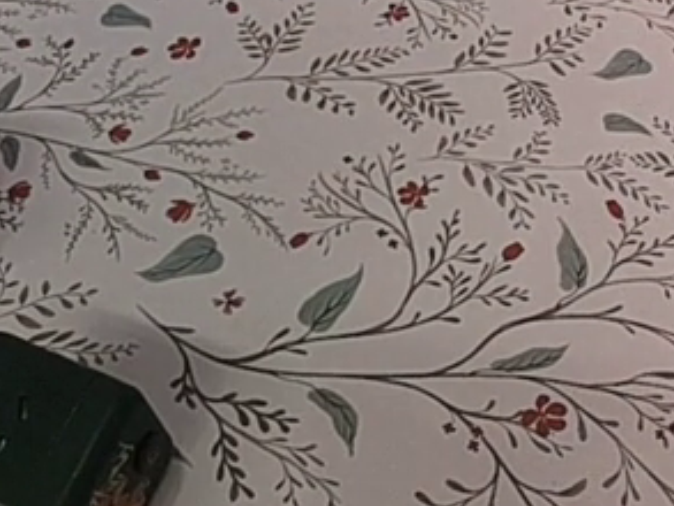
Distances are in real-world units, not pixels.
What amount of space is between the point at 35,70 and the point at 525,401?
28.4 centimetres

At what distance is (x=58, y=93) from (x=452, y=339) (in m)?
0.224

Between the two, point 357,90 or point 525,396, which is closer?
point 525,396

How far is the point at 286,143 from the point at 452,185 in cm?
7.4

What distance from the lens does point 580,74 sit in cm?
35.5

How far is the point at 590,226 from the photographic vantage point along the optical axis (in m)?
0.309

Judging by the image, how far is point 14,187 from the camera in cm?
33.3

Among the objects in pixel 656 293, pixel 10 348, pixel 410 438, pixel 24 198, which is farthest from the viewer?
pixel 24 198

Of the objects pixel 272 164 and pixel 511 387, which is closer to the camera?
pixel 511 387

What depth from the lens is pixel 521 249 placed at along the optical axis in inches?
12.01

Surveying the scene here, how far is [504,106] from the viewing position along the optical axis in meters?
0.346

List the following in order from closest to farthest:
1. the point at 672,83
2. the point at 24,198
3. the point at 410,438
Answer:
1. the point at 410,438
2. the point at 24,198
3. the point at 672,83

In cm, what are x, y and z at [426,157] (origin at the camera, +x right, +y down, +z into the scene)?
(3.8, -4.0, 33.2)

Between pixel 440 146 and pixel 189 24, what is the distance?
0.148 m

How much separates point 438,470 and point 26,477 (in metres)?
0.134

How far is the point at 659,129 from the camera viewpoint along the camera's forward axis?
33.5 centimetres

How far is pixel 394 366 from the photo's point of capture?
0.281 meters

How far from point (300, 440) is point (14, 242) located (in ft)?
0.494

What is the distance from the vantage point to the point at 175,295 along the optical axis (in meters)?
0.300

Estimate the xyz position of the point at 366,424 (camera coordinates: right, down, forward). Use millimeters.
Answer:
(11, 59, 269)

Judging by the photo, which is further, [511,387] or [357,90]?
[357,90]

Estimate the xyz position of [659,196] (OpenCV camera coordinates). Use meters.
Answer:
(0.138, -0.022, 0.316)

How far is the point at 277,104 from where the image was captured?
352 mm
